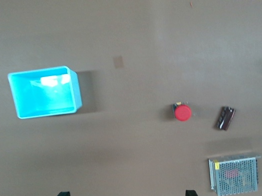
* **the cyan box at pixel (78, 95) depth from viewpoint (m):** 0.50
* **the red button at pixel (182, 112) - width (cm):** 4
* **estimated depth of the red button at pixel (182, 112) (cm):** 45
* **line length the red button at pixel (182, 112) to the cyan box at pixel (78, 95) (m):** 0.26
